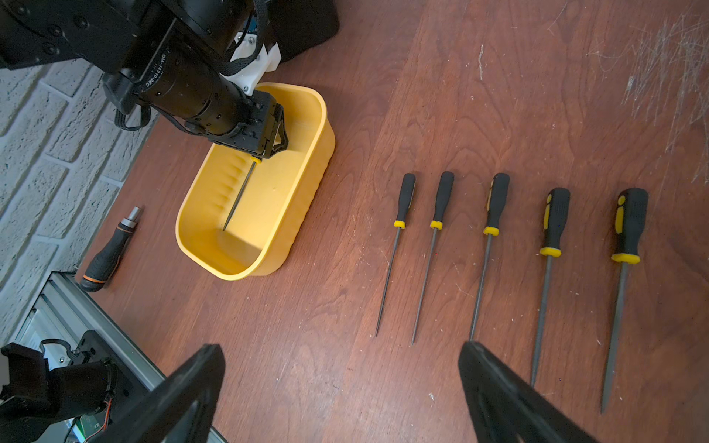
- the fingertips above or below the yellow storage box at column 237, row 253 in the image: below
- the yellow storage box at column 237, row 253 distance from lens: 363 mm
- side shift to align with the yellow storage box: left: 157 mm
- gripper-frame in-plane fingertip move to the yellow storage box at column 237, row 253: left: 157 mm, down: 116 mm
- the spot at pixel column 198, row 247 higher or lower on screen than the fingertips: higher
